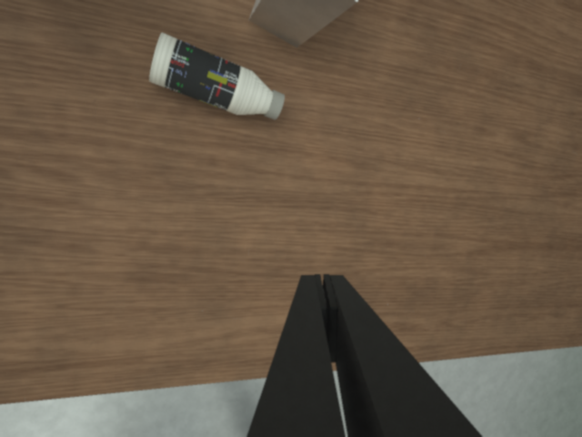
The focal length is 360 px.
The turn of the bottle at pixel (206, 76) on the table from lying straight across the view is 19 deg.
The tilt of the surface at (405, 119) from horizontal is 0 deg.
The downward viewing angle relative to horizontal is 68 deg.
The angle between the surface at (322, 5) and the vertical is 0 deg.
